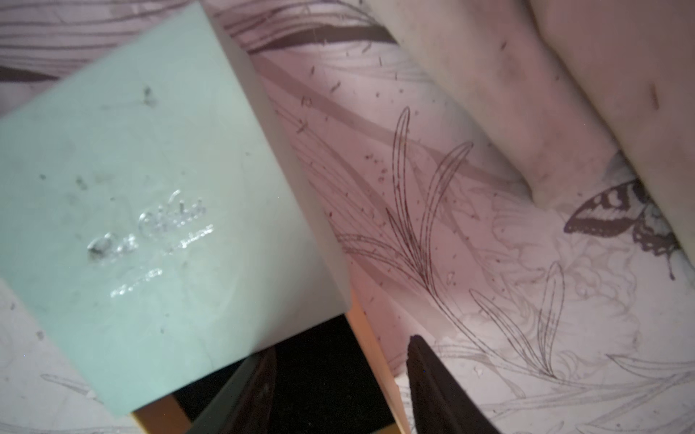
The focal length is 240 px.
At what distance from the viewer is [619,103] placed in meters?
0.09

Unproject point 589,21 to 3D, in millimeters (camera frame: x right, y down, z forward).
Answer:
(87, -62, 85)

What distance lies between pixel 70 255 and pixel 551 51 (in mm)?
173

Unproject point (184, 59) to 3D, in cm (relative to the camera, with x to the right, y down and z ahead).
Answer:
(-4.1, -3.7, 6.4)

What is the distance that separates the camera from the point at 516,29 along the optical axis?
8.6 cm

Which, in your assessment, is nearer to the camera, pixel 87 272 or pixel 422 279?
pixel 87 272

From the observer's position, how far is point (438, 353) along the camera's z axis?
0.414 feet

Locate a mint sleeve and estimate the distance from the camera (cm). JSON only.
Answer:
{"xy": [151, 225], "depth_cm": 7.2}

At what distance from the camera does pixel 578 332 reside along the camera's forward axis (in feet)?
0.41

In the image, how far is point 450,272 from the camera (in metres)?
0.12

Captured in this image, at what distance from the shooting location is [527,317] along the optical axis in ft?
0.40

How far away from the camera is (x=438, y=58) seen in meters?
0.09

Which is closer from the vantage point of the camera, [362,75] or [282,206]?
[282,206]

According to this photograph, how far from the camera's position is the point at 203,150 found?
68mm

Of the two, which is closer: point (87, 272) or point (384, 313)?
point (87, 272)

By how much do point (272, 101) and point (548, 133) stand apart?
0.354ft

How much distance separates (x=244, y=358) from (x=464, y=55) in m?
0.12

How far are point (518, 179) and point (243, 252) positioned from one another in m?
0.12
